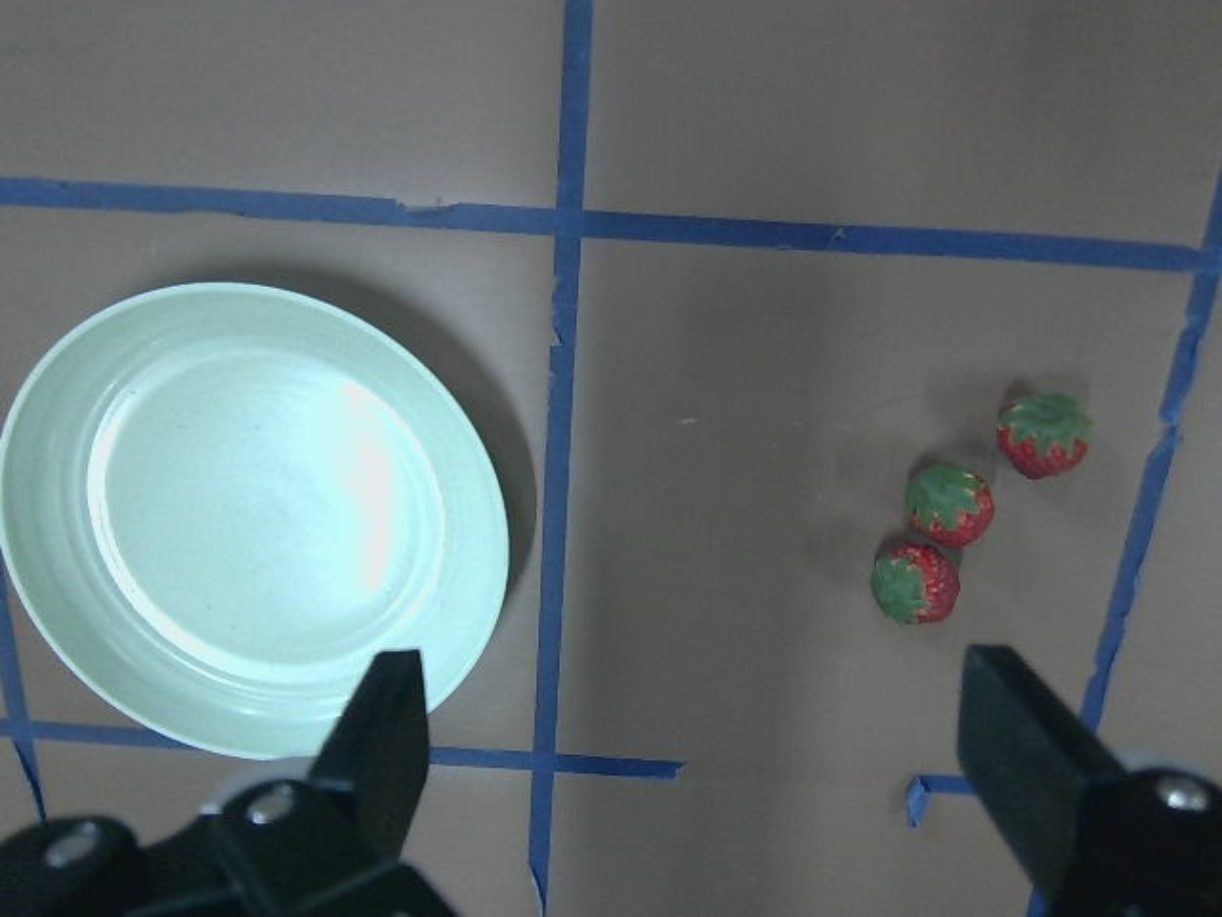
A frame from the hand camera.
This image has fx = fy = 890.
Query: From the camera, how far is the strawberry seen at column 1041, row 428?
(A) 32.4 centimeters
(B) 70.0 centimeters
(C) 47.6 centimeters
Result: A
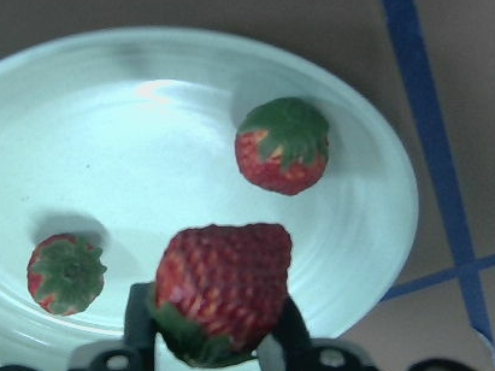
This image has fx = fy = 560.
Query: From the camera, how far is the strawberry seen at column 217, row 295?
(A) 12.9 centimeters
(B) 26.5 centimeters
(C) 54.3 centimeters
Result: A
